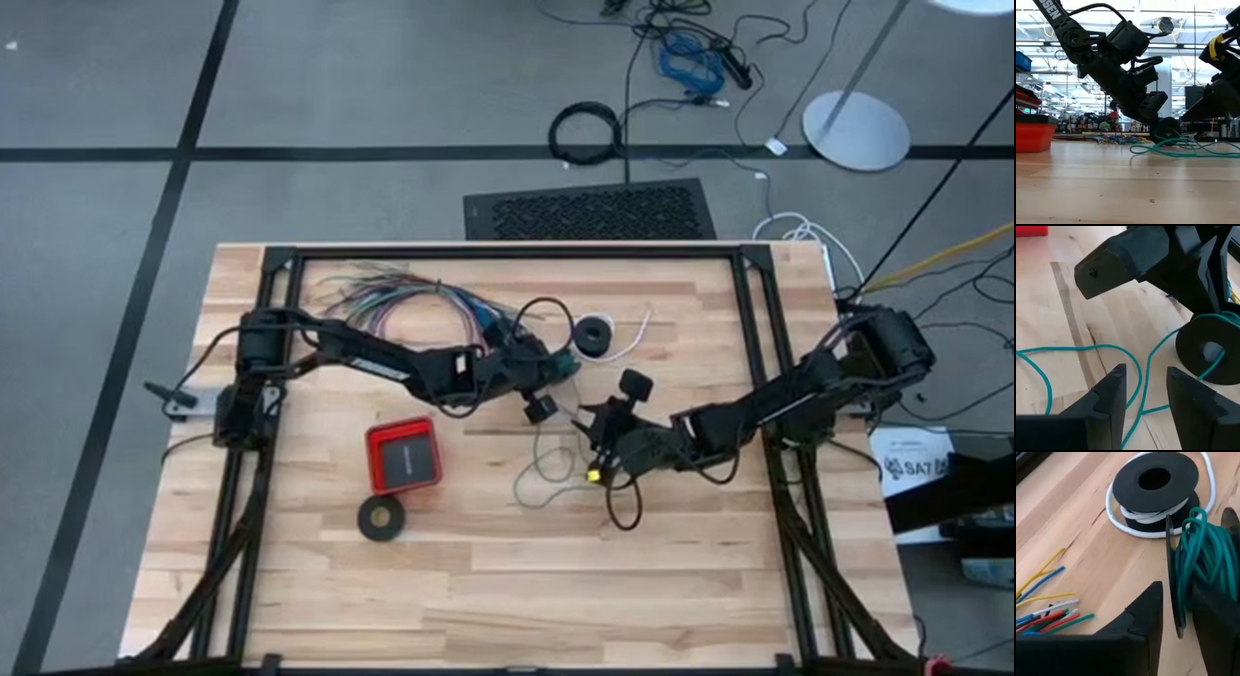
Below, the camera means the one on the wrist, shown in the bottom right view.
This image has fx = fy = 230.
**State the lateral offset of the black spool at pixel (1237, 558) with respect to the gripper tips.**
right: 2.8 cm

